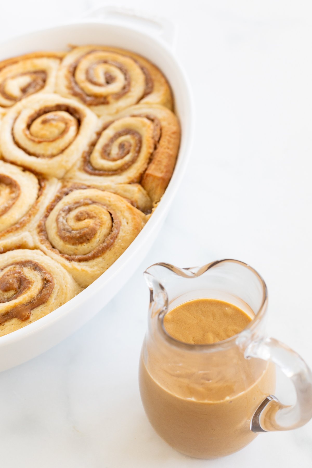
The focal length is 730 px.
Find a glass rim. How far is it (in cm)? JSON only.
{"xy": [230, 339], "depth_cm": 33.2}
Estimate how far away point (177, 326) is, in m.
0.37
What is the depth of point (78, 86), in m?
0.54
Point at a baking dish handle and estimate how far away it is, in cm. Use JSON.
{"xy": [135, 21], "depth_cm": 57.3}
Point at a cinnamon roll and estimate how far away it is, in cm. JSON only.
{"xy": [111, 79], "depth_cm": 54.8}
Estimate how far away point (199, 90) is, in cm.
60.8
